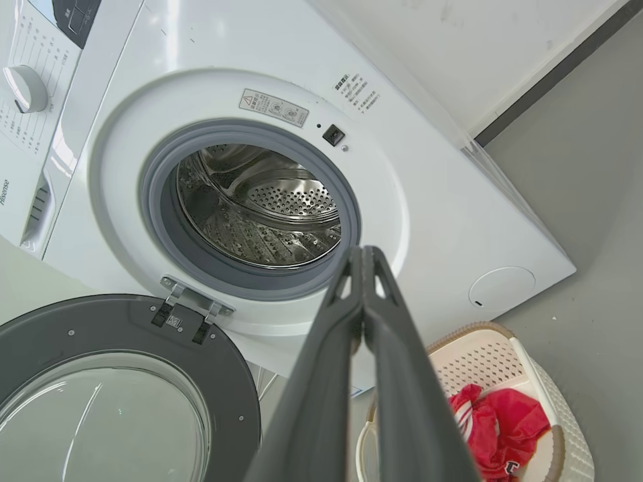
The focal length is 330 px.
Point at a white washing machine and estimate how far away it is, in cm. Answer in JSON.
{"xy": [188, 118], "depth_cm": 42.4}
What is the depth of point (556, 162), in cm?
77.7
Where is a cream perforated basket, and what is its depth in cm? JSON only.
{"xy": [480, 357], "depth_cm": 55.2}
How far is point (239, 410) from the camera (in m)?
0.59
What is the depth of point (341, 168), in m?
0.47
